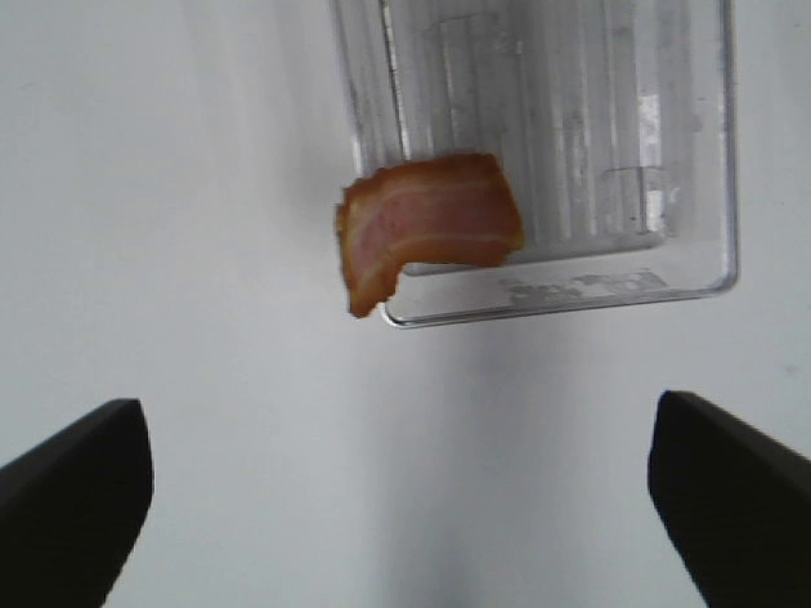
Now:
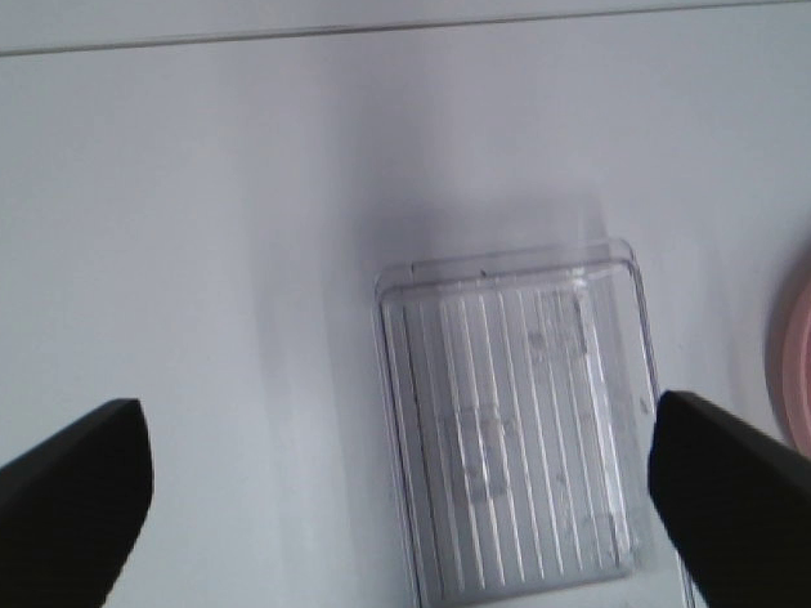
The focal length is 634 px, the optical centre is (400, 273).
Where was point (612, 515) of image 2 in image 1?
[642, 168]
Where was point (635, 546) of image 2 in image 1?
[669, 209]
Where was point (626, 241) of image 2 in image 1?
out of view
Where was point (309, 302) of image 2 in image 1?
out of view
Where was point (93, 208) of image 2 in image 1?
out of view
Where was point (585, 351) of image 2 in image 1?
out of view
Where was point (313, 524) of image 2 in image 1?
[251, 168]
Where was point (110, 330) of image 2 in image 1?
out of view
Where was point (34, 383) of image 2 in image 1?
out of view
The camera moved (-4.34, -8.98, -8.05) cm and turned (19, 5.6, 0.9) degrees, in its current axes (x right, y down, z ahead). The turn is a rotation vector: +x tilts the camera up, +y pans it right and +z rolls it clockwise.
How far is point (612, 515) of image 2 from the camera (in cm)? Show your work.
Match in image 1: (642, 168)
Lens distortion: small
Without the rotation = (642, 168) rotated by (-19, -5.6, -0.9) degrees = (573, 377)
Disparity in y = 377 − 515 = -138 px
Pixels from centre = 377 − 273 = 104 px
Depth = (focal length × move down − pixels from centre × move ahead) / disparity = (634 × (-8.98) − 104 × (-8.05)) / (-138) = (-5693.32 − (-837.2)) / (-138) = -4856.12 / (-138) = 35.2 cm
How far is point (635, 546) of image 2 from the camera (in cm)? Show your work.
Match in image 1: (669, 209)
Lens distortion: small
Without the rotation = (669, 209) rotated by (-19, -5.6, -0.9) degrees = (603, 417)
Disparity in y = 417 − 546 = -129 px
Pixels from centre = 417 − 273 = 144 px
Depth = (focal length × move down − pixels from centre × move ahead) / disparity = (634 × (-8.98) − 144 × (-8.05)) / (-129) = (-5693.32 − (-1159.2)) / (-129) = -4534.12 / (-129) = 35.1 cm
